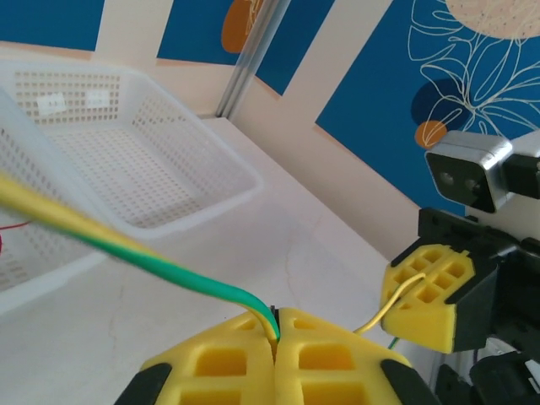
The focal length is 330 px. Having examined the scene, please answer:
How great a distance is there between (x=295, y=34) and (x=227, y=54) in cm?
16.7

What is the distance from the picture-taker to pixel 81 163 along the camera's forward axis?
506mm

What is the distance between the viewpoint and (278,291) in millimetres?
519

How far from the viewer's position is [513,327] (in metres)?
0.203

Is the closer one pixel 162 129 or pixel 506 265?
pixel 506 265

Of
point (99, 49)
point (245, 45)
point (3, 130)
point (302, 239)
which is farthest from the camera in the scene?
point (245, 45)

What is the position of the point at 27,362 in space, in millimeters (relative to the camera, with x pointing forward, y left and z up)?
(302, 224, -148)

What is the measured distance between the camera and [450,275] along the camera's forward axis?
195 millimetres

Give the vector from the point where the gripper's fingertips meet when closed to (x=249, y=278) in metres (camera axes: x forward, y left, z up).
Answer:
(0.415, 0.034, -0.083)

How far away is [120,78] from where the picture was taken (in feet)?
1.912

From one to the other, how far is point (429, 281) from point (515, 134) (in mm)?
563

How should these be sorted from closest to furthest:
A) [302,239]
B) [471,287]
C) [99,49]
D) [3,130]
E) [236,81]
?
[471,287] < [3,130] < [99,49] < [302,239] < [236,81]

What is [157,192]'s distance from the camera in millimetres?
540

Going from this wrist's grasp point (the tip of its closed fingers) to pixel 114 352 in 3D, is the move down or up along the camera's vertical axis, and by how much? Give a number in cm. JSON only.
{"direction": "down", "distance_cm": 12.2}

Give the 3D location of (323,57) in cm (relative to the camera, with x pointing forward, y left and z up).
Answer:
(75.5, -12.1, 32.9)

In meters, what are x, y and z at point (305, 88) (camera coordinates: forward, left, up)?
(0.797, -0.083, 0.274)

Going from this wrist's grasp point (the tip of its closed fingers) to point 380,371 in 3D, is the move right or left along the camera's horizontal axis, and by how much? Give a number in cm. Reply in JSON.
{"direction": "right", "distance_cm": 1.8}

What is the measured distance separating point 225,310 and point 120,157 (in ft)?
1.035

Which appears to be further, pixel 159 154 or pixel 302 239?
pixel 302 239

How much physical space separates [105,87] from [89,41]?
0.248 ft

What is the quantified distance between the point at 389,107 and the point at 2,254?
698mm

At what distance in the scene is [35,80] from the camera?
0.476 meters

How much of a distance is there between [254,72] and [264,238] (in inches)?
18.76

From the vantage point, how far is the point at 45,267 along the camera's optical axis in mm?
355

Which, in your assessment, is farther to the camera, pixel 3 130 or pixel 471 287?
pixel 3 130

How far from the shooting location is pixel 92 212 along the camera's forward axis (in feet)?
1.078

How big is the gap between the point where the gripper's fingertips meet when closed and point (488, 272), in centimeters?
15.3
